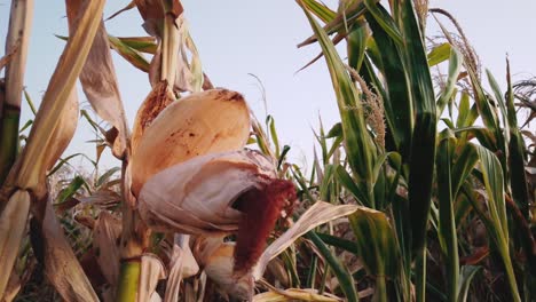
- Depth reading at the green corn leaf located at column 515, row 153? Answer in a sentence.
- As far as I can tell, the green corn leaf located at column 515, row 153 is 1.841 meters from the camera.
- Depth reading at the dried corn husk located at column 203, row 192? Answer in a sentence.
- As far as I can tell, the dried corn husk located at column 203, row 192 is 0.984 meters from the camera.
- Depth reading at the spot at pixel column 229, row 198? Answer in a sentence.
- As far as I can tell, the spot at pixel column 229, row 198 is 0.970 meters from the camera.
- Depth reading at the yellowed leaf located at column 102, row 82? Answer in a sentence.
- As far as I can tell, the yellowed leaf located at column 102, row 82 is 1.160 meters from the camera.
